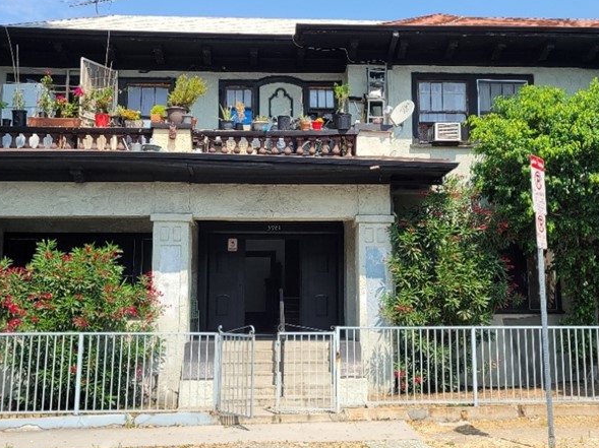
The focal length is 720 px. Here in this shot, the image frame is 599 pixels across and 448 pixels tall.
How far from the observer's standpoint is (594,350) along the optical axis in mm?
11859

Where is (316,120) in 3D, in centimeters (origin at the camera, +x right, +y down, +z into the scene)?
(34, -202, 1402)

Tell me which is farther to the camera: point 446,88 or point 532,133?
point 446,88

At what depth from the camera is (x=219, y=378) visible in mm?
11204

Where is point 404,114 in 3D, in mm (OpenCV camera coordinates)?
(2120, -2222, 14445)

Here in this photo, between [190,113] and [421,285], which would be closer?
[421,285]

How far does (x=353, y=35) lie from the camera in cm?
1454

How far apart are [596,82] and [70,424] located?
35.3ft

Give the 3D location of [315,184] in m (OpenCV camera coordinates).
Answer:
(0.30, -0.73, 13.22)

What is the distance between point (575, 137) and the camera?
1227 centimetres

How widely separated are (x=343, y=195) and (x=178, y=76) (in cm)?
479

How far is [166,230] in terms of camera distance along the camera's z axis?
12.9 m

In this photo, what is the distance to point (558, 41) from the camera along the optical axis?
14.7m

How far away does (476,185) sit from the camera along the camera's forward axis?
44.4ft

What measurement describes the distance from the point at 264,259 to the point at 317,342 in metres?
4.52

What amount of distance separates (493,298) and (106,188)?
23.8 ft

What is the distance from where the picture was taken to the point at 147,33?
47.9 ft

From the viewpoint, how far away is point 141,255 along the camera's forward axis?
52.2ft

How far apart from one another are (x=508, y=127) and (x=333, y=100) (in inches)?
178

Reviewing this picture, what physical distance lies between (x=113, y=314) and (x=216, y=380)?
6.40ft

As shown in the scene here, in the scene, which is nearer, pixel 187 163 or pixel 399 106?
pixel 187 163
